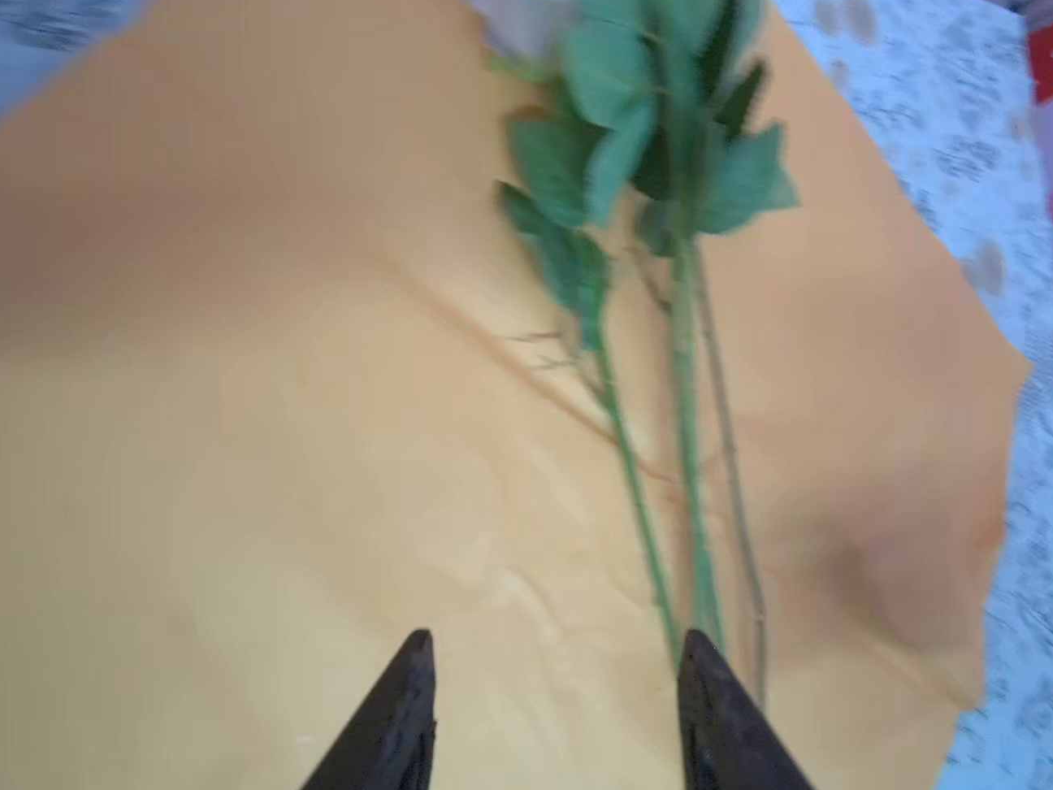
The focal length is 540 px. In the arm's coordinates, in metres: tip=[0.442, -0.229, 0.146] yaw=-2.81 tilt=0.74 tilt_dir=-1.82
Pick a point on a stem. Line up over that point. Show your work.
Stem: pixel (704, 294)
Where the gripper would land: (400, 530)
Gap right in the image ≈ 0.158 m
Gap up in the image ≈ 0.103 m
Image right, in the arm's axes = (cos(yaw), sin(yaw)) = (cos(-2.81), sin(-2.81)) = (-0.946, -0.326)
Image up, in the arm's axes = (-sin(yaw), cos(yaw)) = (0.326, -0.946)
Move = gap right × image right + gap up × image up = 0.158 × (-0.946, -0.326) + 0.103 × (0.326, -0.946) = (-0.116, -0.149) m
New position = tip + move = (0.442, -0.229) + (-0.116, -0.149) = (0.326, -0.378) m
Length of the move = √((-0.116)² + (-0.149)²) = 0.189 m
Lined up before the move (within 0.02 m)? 0.189 ≥ 0.02, so no
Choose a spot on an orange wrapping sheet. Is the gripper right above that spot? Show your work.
Orange wrapping sheet: pixel (195, 433)
Where the gripper would land: (400, 530)
Gap right in the image ≈ -0.069 m
Gap up in the image ≈ 0.036 m
Image right, in the arm's axes = (cos(yaw), sin(yaw)) = (cos(-2.81), sin(-2.81)) = (-0.946, -0.326)
Image up, in the arm's axes = (-sin(yaw), cos(yaw)) = (0.326, -0.946)
Move = gap right × image right + gap up × image up = -0.069 × (-0.946, -0.326) + 0.036 × (0.326, -0.946) = (0.077, -0.012) m
New position = tip + move = (0.442, -0.229) + (0.077, -0.012) = (0.519, -0.241) m
Length of the move = √(0.077² + (-0.012)²) = 0.078 m
Lined up (within 0.02 m)? 0.078 ≥ 0.02, so no
